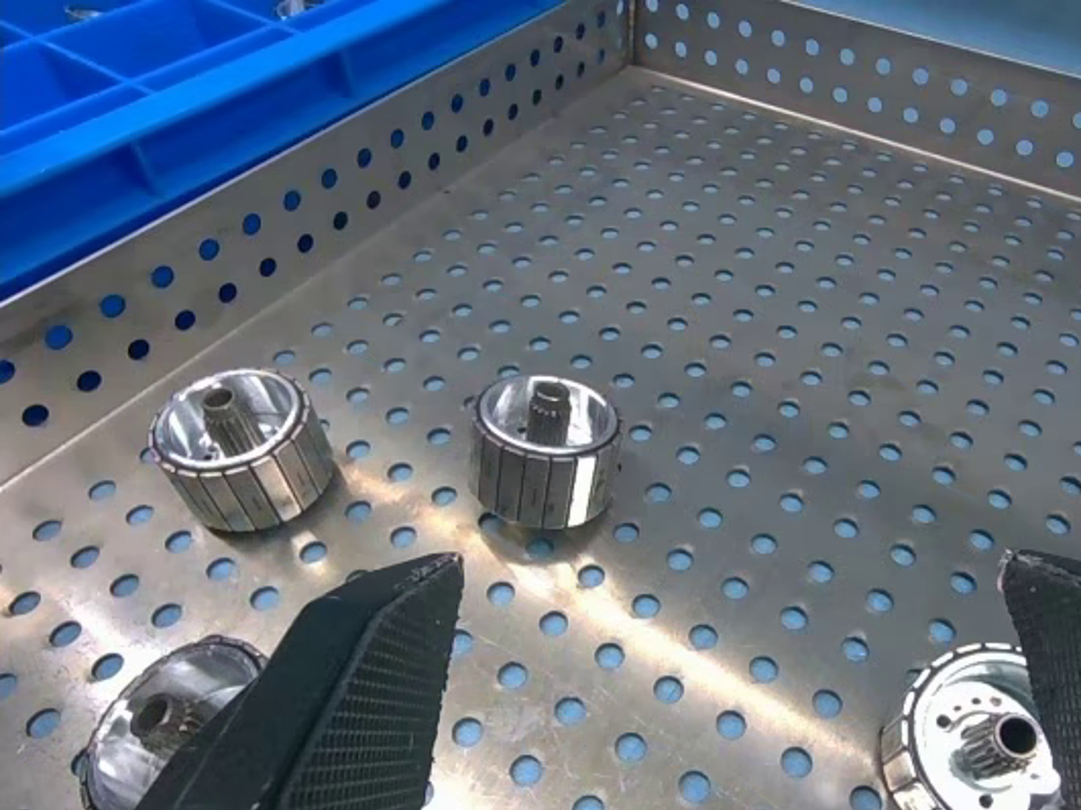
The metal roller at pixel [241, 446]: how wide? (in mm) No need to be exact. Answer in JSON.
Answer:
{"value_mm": 36}
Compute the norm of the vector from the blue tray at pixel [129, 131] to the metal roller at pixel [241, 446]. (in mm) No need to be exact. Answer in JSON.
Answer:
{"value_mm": 98}
